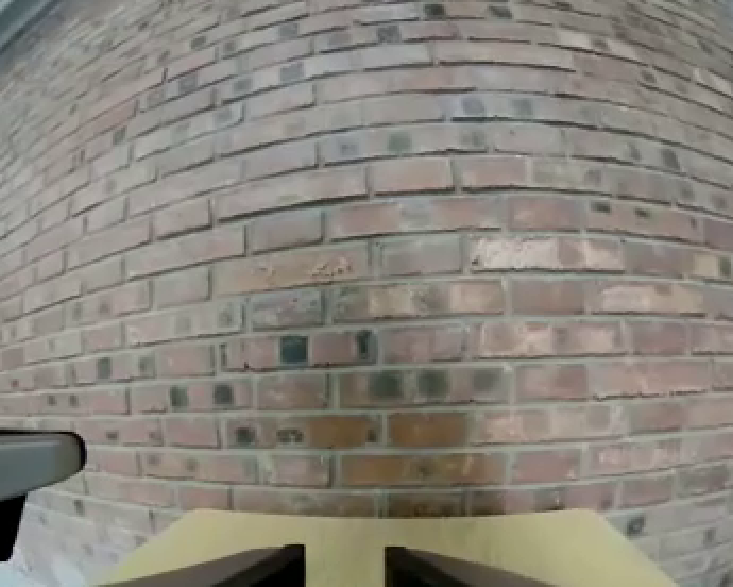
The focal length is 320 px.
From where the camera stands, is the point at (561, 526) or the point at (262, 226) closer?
point at (561, 526)

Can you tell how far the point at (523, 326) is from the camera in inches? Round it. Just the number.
16

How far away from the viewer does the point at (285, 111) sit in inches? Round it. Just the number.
20

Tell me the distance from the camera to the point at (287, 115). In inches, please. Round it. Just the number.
20

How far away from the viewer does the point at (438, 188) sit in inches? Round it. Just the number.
18

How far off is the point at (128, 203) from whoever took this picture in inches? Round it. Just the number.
20

